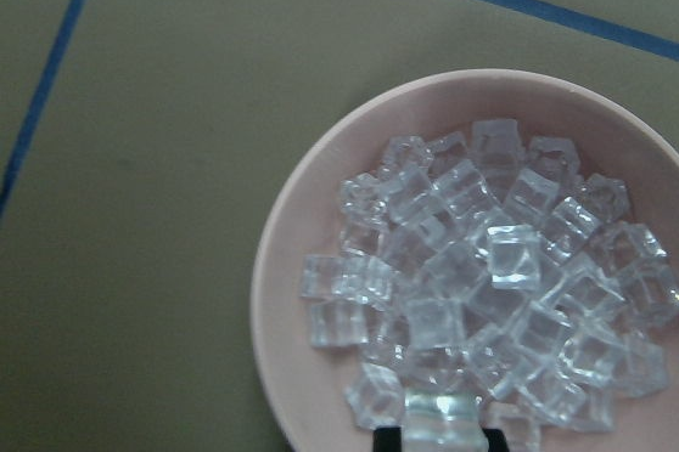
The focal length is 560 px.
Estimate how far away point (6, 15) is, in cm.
37.2
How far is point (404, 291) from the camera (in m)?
0.280
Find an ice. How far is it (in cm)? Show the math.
Pixel: (374, 396)
Edge pixels: (368, 427), (383, 367)
Size in the image = √((383 - 368)² + (427 - 367)²) = 62 px
True size ≈ 3.0 cm
Depth = focal length · true size / size in the image = 560 · 3.0 / 62 = 27.1 cm
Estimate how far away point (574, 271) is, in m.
0.272
